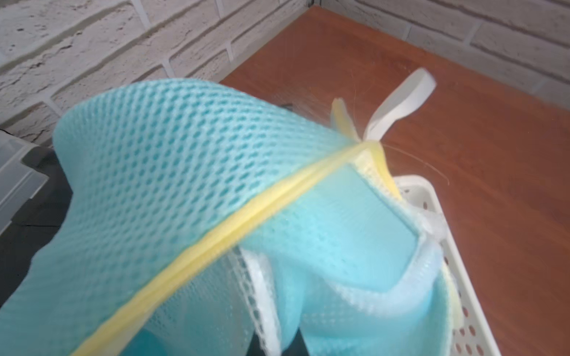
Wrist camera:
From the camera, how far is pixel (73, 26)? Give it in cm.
30.7 cm.

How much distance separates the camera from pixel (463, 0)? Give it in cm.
46.0 cm.

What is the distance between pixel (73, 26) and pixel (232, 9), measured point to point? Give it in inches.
10.2 in.

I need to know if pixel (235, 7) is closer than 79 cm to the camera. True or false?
True.

